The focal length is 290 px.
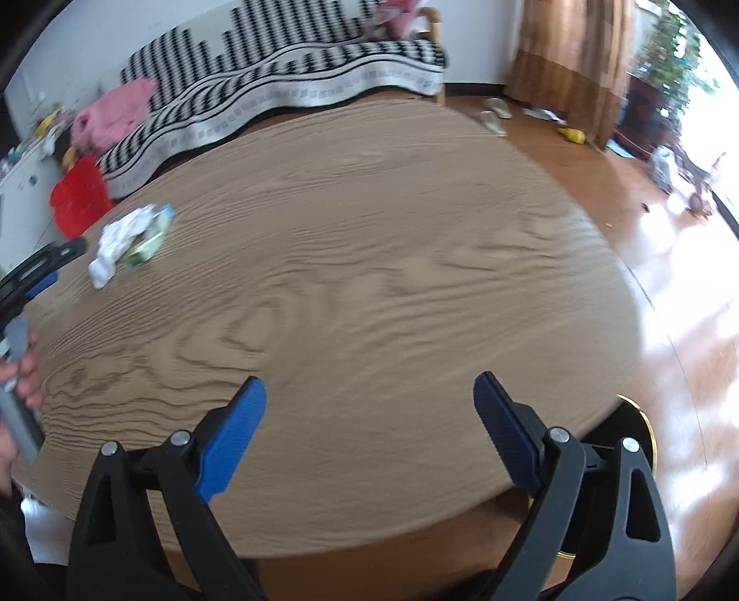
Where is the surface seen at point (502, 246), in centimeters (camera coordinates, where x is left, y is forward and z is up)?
(-10.0, 19.8, 4.3)

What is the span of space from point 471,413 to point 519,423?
0.227 feet

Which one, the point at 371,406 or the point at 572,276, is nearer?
the point at 371,406

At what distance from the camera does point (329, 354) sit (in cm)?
16.7

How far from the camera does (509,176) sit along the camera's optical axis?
24.7cm

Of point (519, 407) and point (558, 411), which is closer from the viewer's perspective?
point (519, 407)

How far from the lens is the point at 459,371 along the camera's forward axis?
0.153m

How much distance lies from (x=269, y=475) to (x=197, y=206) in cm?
30.1

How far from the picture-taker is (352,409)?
14.8cm

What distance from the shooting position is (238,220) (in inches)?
9.85

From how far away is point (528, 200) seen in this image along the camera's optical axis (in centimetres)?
22.5

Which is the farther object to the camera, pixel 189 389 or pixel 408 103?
pixel 408 103

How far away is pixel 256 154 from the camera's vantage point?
33.0 cm

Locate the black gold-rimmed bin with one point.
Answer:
(641,430)

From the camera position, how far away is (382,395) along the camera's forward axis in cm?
15.1

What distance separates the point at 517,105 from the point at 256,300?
214.6cm

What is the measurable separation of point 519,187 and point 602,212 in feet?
3.327

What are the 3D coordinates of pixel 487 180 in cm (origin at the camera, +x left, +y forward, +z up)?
(-11.4, 24.3, 12.0)
